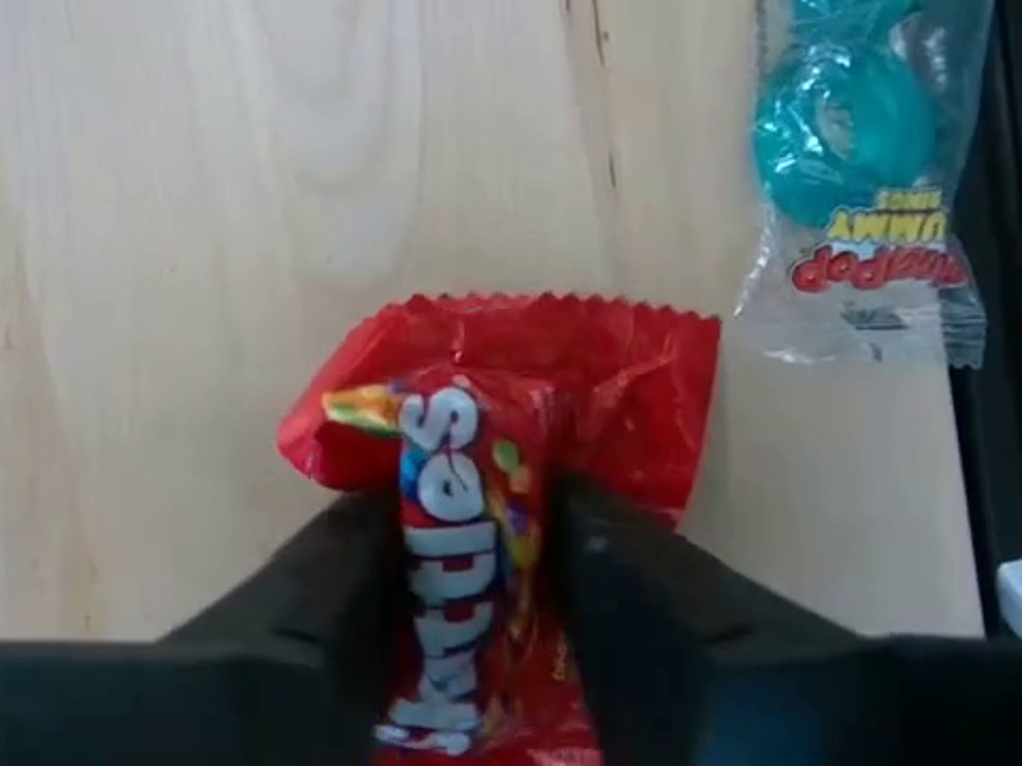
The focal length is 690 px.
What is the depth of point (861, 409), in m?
0.094
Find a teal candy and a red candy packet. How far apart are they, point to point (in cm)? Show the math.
Teal candy: at (846, 107), depth ≈ 8.9 cm
Red candy packet: at (482, 392), depth ≈ 8.1 cm
Offset across the image ≈ 6.1 cm
Depth offset = 8.9 - 8.1 = 0.8 cm
Total distance = √(offset across the image² + depth offset²) = √(6.1² + 0.8²) = 6.2 cm
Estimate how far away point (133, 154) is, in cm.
8.8
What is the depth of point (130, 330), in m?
0.091
